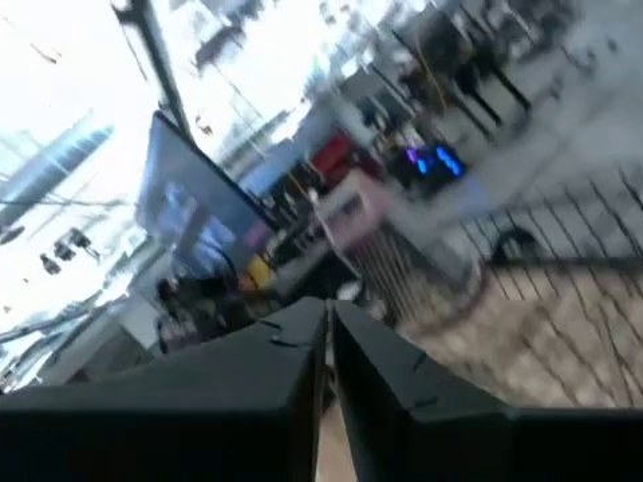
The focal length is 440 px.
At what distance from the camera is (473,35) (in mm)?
4288

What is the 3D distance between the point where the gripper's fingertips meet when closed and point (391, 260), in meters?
0.573

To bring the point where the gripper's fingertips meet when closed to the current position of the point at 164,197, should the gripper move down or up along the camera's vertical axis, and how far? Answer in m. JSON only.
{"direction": "up", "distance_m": 0.153}

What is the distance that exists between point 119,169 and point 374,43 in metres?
2.609

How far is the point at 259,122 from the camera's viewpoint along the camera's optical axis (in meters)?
3.897

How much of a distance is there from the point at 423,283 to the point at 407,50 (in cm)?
409.5

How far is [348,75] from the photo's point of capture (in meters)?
4.179

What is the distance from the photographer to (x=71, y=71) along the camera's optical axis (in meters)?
2.820

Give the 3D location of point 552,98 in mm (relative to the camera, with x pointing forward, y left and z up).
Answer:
(4269, -2181, 1353)

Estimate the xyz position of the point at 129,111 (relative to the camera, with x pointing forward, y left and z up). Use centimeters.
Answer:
(343.5, 157.2, 105.7)

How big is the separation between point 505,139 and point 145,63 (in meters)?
3.369

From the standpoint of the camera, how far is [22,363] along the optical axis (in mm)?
3576

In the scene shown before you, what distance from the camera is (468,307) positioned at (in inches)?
26.12

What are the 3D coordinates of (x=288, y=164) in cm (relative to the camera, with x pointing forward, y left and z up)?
(410.4, 31.7, 72.7)

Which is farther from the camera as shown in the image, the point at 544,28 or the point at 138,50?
the point at 544,28

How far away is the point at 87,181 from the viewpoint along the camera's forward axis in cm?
347.6

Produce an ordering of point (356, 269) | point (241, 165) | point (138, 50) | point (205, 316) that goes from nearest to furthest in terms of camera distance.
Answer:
1. point (205, 316)
2. point (356, 269)
3. point (138, 50)
4. point (241, 165)

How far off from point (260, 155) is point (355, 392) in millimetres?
4019

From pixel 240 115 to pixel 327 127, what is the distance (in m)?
0.863

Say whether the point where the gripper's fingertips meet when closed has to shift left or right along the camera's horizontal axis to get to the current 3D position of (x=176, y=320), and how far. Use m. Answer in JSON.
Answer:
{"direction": "left", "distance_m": 0.217}

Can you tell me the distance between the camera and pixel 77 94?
2.986 meters

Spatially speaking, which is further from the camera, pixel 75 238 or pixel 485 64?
pixel 485 64

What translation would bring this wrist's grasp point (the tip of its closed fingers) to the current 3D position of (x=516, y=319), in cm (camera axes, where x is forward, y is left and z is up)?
(44.9, -24.0, -7.9)

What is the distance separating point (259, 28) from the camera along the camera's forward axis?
146.59 inches

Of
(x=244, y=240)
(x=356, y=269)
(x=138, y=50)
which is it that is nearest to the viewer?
(x=356, y=269)

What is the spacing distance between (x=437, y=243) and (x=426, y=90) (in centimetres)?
405.9
